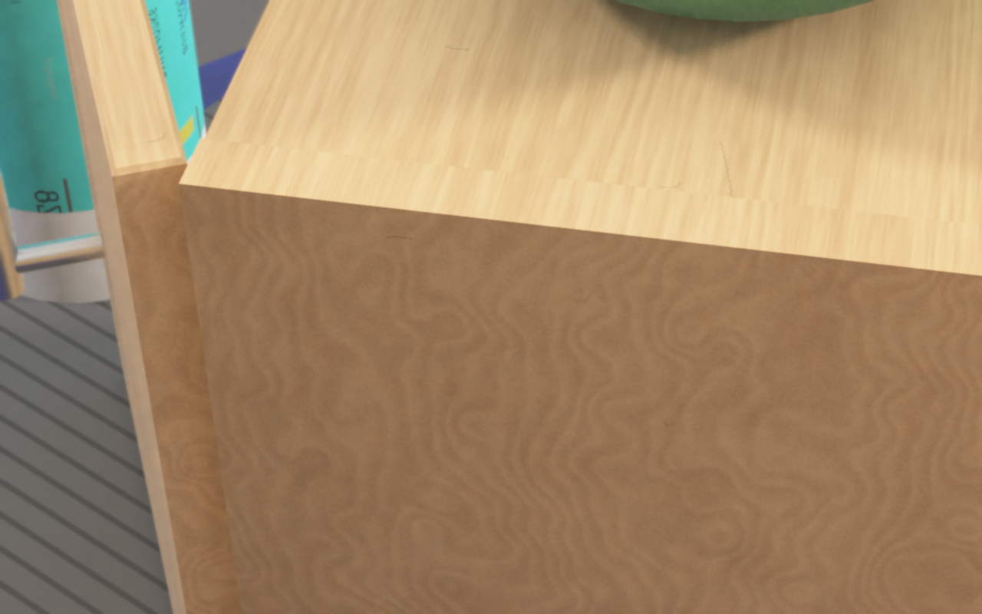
The z-distance from the camera to the spot at column 324, row 499 is 0.482 m.
Measured from the camera, the farther of the spot at column 40, row 502 and the spot at column 677, row 53 is the spot at column 40, row 502.
The vector from the spot at column 40, row 502 to the spot at column 412, row 40 has a length of 0.324 m.
Between the spot at column 843, row 439 and the spot at column 147, row 446, the greater distance from the camera belongs to the spot at column 147, row 446.
The camera is separated from the spot at column 412, row 40 by 0.464 m.
The spot at column 324, row 499 and the spot at column 843, row 439 sit about 0.108 m from each other.
From where the picture was taken, the spot at column 376, row 327 is about 0.446 m away.
